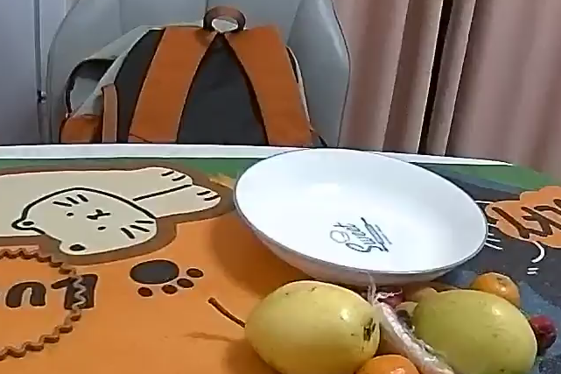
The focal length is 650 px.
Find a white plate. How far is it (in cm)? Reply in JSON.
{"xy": [346, 217], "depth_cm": 56.1}
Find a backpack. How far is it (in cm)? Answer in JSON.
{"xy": [214, 82], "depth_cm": 88.8}
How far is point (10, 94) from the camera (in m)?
1.12
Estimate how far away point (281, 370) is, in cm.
37.7
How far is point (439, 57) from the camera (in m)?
1.79
